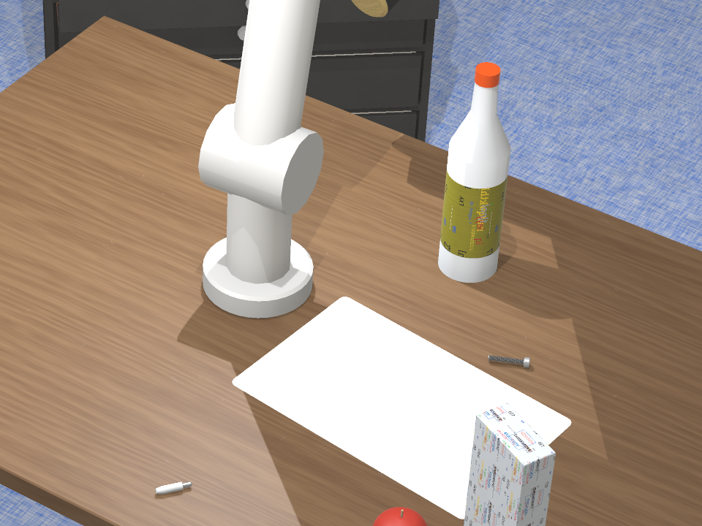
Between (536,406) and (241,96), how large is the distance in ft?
1.668

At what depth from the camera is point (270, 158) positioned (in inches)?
104.97

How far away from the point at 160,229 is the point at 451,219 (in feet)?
1.265

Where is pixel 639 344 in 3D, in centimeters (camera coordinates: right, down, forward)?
(35.6, 10.1, 279.6)

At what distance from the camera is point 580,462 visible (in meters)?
2.628

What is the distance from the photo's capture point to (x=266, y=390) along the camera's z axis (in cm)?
269.6

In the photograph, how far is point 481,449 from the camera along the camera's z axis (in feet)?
7.970

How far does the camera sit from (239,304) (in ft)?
9.132

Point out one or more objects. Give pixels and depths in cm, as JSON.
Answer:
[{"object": "bolt", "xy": [511, 360], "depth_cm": 274.9}, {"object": "bottle", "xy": [475, 186], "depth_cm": 277.7}]

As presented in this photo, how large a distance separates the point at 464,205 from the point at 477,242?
5.9cm

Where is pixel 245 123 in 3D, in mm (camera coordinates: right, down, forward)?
(-125, -165, 2670)

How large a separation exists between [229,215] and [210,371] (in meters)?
0.195

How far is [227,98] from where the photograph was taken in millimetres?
3162

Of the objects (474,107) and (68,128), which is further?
(68,128)

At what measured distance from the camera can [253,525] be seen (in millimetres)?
2522

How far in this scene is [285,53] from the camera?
2.620 meters

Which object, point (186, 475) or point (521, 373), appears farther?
point (521, 373)
